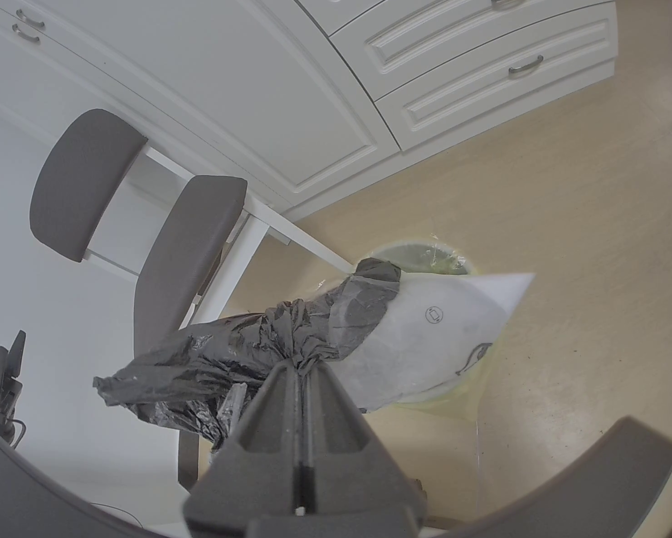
<question>How far is the surface at (345, 111) from where the picture was taken?
(A) 7 centimeters (B) 14 centimeters (C) 49 centimeters (D) 26 centimeters</question>
<answer>C</answer>
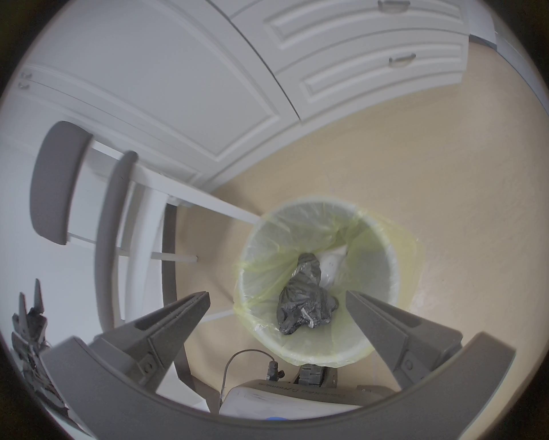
<question>How far is the surface at (200, 216) from where the picture was taken?
(A) 49 centimeters (B) 78 centimeters</question>
<answer>B</answer>
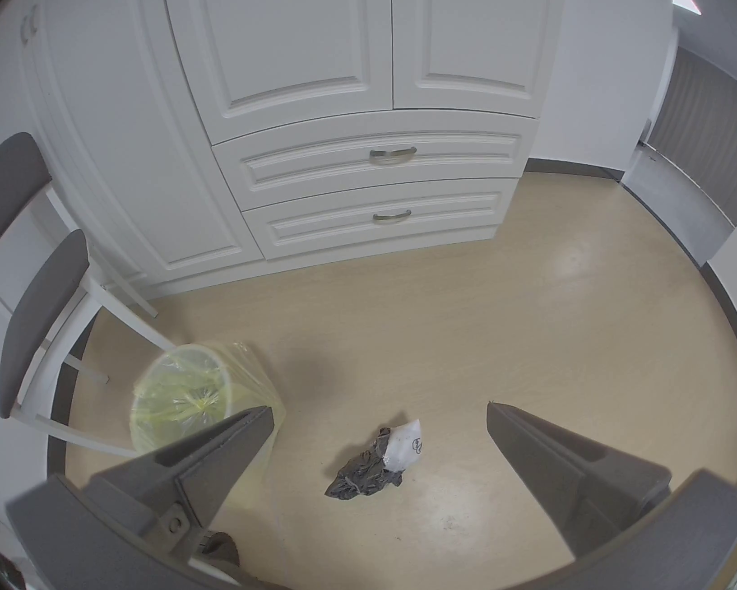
<question>How far is the surface at (306, 181) from where the picture was taken?
(A) 52 centimeters (B) 35 centimeters</question>
<answer>A</answer>
